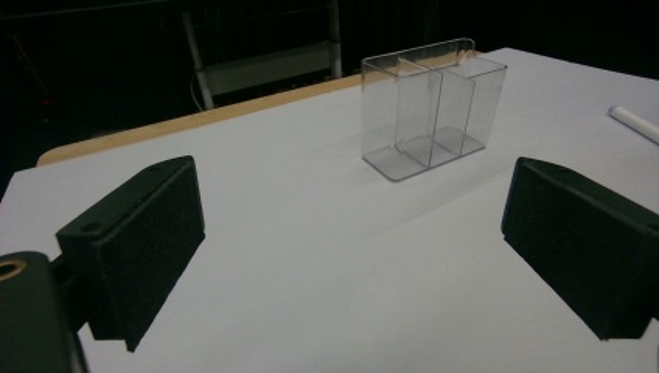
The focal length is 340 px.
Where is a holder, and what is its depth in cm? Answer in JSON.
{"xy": [431, 86], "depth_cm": 28.0}
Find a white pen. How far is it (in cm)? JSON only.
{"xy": [625, 117], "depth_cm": 37.9}
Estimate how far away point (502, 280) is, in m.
0.22
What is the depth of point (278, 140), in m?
0.41
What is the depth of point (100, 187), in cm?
34.8
